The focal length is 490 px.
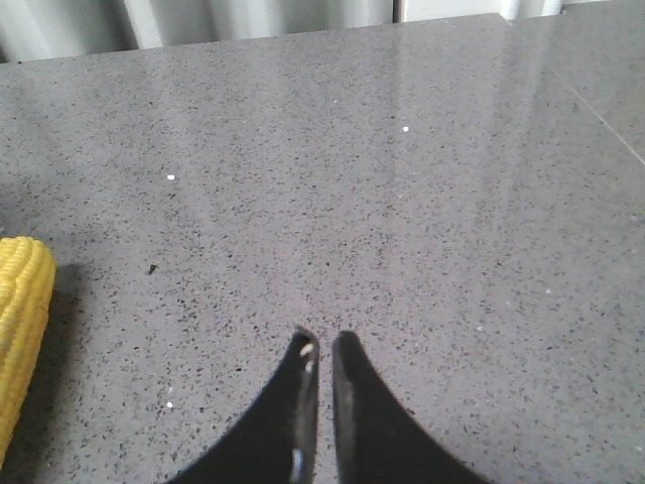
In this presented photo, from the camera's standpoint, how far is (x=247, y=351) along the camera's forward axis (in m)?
0.262

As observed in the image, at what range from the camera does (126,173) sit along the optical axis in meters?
0.382

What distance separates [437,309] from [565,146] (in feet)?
0.635

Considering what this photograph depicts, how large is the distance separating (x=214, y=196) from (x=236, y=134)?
8.1 centimetres

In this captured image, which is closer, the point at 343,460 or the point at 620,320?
the point at 343,460

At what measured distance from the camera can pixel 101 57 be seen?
0.535 metres

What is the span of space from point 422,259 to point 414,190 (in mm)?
68

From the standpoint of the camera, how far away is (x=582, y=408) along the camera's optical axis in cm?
23.1

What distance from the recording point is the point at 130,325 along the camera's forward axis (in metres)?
0.278

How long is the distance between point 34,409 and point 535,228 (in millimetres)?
300

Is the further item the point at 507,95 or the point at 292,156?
the point at 507,95

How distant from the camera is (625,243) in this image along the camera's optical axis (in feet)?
1.000

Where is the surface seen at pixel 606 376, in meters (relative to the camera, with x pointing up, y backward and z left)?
(-0.071, -0.242, -0.136)

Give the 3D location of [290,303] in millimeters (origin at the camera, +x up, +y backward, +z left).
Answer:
(-41, -283, 21)

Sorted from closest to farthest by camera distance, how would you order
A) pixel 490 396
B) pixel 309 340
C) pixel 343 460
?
pixel 343 460, pixel 309 340, pixel 490 396

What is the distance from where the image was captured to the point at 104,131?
16.85 inches

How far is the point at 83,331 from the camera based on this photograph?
0.907ft

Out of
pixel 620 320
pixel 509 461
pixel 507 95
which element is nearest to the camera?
pixel 509 461

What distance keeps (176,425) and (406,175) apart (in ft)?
0.743

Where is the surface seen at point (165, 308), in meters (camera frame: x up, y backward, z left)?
(-0.044, -0.285, 0.092)

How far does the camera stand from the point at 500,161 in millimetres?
371

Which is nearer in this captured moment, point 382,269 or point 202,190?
point 382,269

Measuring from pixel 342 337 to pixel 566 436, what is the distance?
17.0 cm
